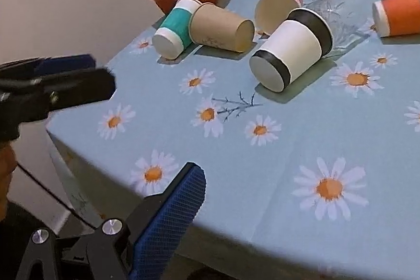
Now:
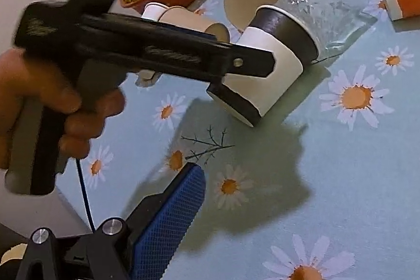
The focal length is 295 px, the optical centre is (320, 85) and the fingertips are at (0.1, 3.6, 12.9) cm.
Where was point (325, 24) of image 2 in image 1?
[335, 31]
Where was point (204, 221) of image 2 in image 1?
[239, 156]
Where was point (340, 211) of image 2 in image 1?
[351, 144]
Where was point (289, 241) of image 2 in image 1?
[314, 162]
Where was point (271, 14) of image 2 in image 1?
[304, 13]
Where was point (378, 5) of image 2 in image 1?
[369, 27]
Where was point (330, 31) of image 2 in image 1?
[339, 36]
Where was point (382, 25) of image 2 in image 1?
[373, 40]
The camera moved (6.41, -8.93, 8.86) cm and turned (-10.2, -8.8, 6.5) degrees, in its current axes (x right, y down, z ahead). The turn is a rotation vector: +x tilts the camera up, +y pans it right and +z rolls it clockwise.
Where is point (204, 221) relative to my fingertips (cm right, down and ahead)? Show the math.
In image 1: (239, 156)
Lens distortion: too large to triangulate
Depth ≈ 21.3 cm
Right of the camera ≈ -9.6 cm
Down from the camera ≈ 11.4 cm
From the fingertips = (right, down, depth) - fingertips = (-9.6, 11.4, 21.3) - (0.1, 3.6, 12.9) = (-9.7, 7.8, 8.4) cm
Between the fingers? no
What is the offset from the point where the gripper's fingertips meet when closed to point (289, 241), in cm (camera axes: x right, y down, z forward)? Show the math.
In image 1: (314, 162)
Lens distortion: too large to triangulate
Depth ≈ 18.9 cm
Right of the camera ≈ -2.2 cm
Down from the camera ≈ 11.2 cm
From the fingertips = (right, down, depth) - fingertips = (-2.2, 11.2, 18.9) - (0.1, 3.6, 12.9) = (-2.3, 7.6, 6.0) cm
Between the fingers? no
